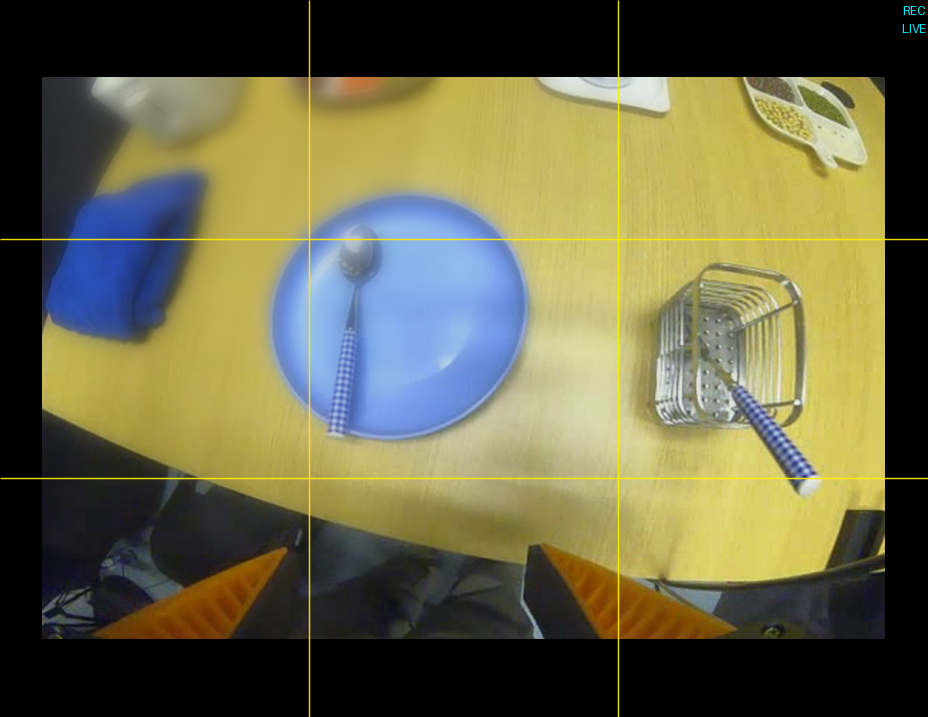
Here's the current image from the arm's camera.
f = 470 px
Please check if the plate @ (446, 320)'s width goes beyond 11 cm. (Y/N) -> Y.
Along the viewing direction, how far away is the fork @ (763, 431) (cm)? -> 20.0
